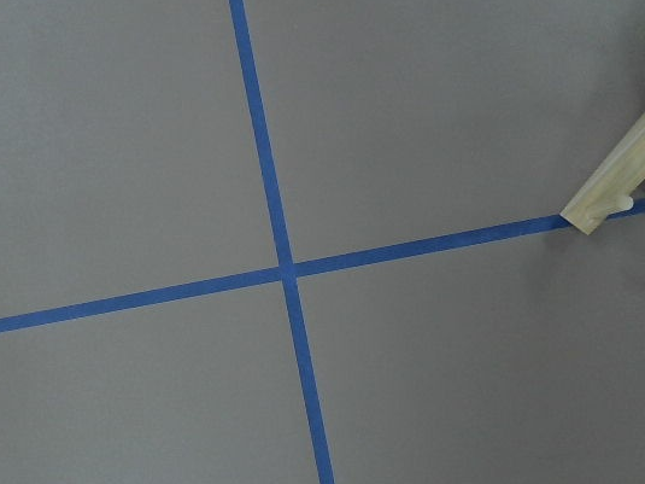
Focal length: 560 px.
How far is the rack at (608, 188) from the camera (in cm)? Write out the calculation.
True size ≈ 2.7 cm
Edges: (600, 163), (633, 191)
Apparent size = √((633 - 600)² + (191 - 163)²) = 43 px
Distance = focal length · true size / apparent size = 560 · 2.7 / 43 = 35.2 cm
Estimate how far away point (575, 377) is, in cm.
37.2
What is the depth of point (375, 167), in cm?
38.9
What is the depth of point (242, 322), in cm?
39.6
